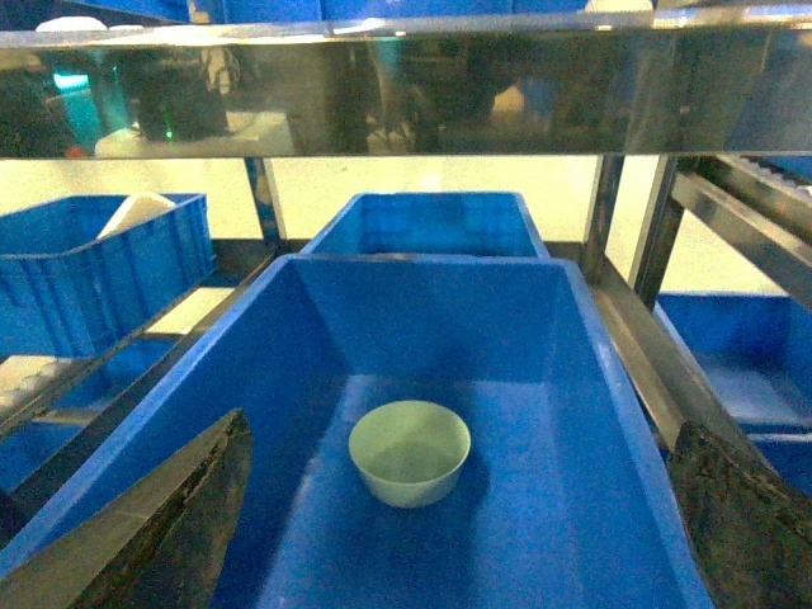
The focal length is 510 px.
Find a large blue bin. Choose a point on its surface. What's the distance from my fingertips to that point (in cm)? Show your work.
Where the fingertips would meet: at (461, 428), depth ≈ 10.1 cm
Large blue bin: at (404, 222), depth ≈ 103.6 cm
Ahead = object depth - fingertip depth = 103.6 - 10.1 = 93.5 cm
Right of the fingertips ≈ -3.5 cm
Down from the fingertips ≈ -20.9 cm
Straight-line distance = sqrt(ahead^2 + right^2 + down^2) = sqrt(93.5^2 + (-3.5)^2 + (-20.9)^2) = 95.9 cm
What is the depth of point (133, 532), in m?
0.067
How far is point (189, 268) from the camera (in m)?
1.011
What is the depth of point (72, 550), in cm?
6.5
